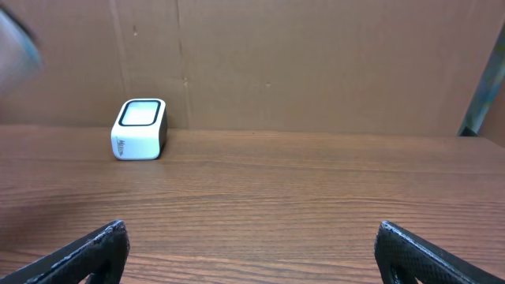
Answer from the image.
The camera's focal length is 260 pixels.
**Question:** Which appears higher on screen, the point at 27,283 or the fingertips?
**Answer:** the fingertips

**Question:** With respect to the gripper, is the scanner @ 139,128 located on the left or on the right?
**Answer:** left

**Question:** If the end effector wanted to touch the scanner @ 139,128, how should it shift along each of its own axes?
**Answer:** left by 214 mm / down by 110 mm / forward by 379 mm

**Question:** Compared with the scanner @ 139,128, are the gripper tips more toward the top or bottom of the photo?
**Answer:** bottom

